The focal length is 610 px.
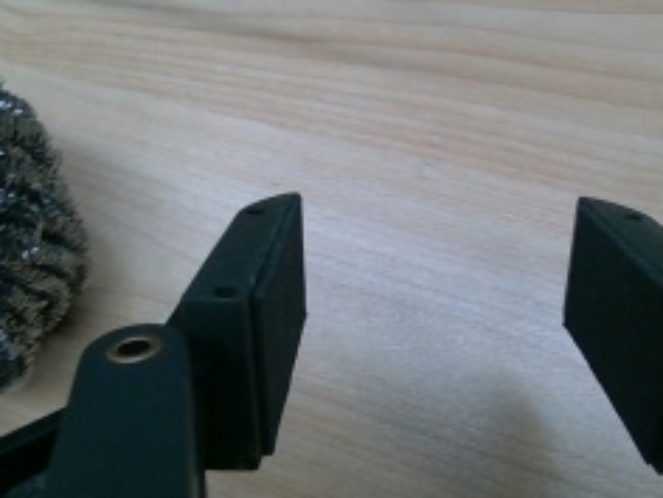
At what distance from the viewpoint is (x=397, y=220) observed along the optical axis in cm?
14.2

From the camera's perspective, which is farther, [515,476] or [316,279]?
[316,279]

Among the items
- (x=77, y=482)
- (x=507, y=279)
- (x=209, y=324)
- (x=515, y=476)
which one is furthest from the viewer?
(x=507, y=279)

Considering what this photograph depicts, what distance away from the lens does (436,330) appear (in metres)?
0.128

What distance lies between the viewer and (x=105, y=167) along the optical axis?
0.519ft

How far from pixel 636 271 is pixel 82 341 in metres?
0.109

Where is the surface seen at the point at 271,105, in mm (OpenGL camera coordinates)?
(-16, 39, -164)

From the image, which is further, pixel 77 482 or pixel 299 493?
pixel 299 493

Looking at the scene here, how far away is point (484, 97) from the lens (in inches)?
6.29

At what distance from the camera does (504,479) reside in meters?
0.112

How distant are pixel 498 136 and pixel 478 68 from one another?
2.5 cm

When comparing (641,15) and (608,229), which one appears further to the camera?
(641,15)

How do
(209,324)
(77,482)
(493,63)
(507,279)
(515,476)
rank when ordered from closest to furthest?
(77,482) < (209,324) < (515,476) < (507,279) < (493,63)

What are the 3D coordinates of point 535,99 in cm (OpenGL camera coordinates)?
(5.5, 4.0, -15.8)

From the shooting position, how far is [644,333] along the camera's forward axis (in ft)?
0.247

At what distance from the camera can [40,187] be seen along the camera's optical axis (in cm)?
11.8

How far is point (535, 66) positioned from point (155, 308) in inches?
4.61

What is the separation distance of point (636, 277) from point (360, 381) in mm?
62

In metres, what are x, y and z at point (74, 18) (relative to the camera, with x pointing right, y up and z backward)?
(-0.077, 0.070, -0.189)

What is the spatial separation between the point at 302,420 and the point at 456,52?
4.31 inches

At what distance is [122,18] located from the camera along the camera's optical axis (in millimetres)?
187

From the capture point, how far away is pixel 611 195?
141 mm

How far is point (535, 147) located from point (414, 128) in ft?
0.102
